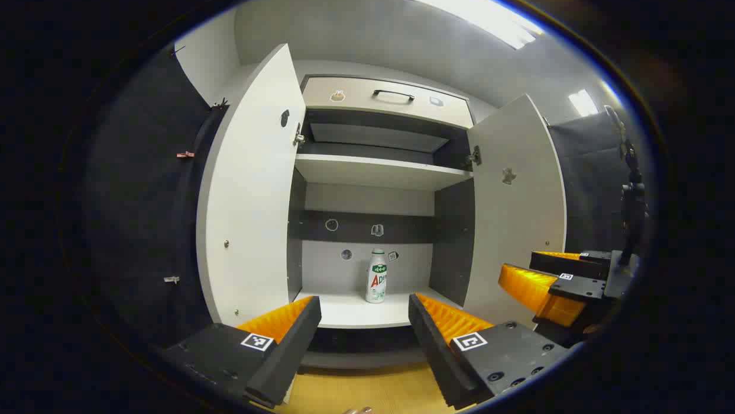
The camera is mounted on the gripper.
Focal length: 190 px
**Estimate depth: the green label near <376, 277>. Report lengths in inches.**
20.5 in.

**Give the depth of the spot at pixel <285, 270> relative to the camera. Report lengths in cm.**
36.0 cm.

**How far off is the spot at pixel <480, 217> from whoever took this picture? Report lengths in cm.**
42.5 cm.

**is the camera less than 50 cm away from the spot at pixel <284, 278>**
Yes.

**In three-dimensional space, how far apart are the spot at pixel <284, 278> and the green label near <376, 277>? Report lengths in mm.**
272 mm.

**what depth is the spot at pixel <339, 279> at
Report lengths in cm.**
63.3 cm.

